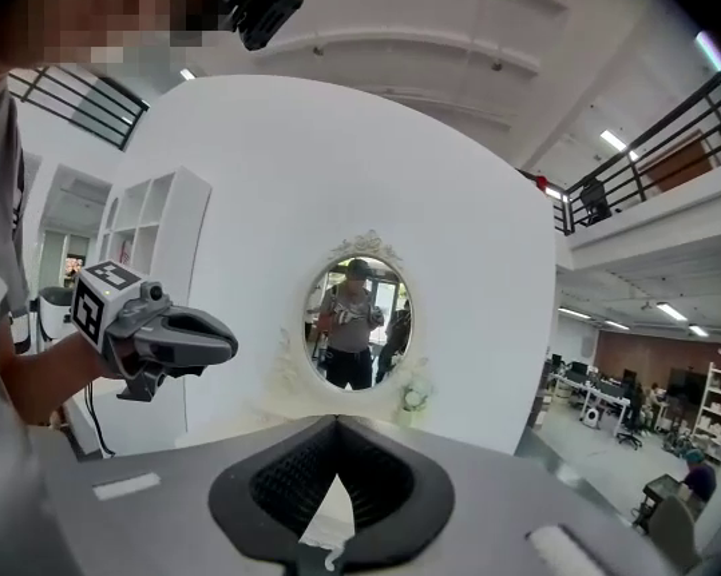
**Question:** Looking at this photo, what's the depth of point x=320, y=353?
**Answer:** Approx. 862 millimetres

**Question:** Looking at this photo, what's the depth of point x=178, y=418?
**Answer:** Approx. 866 millimetres

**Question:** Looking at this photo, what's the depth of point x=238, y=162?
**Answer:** Approx. 1029 millimetres

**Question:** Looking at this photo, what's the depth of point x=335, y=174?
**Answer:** Approx. 919 millimetres

